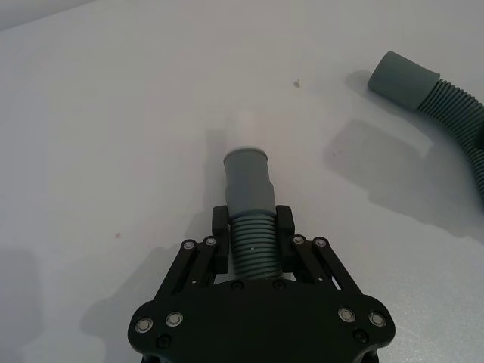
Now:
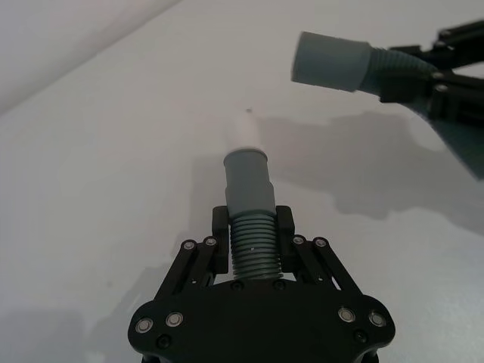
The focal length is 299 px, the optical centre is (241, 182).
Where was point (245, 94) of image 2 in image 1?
[297, 67]
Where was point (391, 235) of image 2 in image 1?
[432, 246]
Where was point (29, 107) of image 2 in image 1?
[56, 25]
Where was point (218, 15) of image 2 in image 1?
out of view
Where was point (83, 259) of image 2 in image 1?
[94, 201]
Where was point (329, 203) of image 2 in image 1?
[373, 198]
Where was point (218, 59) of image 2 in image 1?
[273, 24]
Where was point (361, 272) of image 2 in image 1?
[397, 278]
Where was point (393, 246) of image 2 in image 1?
[434, 258]
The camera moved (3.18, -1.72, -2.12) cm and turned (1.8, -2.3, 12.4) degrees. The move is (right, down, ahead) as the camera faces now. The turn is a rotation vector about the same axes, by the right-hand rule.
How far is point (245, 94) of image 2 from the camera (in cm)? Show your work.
Match in image 1: (297, 67)
Lens distortion: small
Without the rotation = (297, 67) rotated by (-1.8, 2.3, -12.4) degrees = (284, 66)
Shift in x = 284 - 245 = 39 px
Pixels from centre = 284 - 241 = 43 px
Depth = (focal length × move right - pixels from centre × move ahead) / shift = (299 × 3.18 - 43 × (-2.12)) / 39 = (950.82 - (-91.16)) / 39 = 1041.98 / 39 = 26.7 cm
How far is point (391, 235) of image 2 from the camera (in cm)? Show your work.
Match in image 1: (432, 246)
Lens distortion: small
Without the rotation = (432, 246) rotated by (-1.8, 2.3, -12.4) degrees = (461, 212)
Shift in x = 461 - 391 = 70 px
Pixels from centre = 461 - 241 = 220 px
Depth = (focal length × move right - pixels from centre × move ahead) / shift = (299 × 3.18 - 220 × (-2.12)) / 70 = (950.82 - (-466.4)) / 70 = 1417.22 / 70 = 20.2 cm
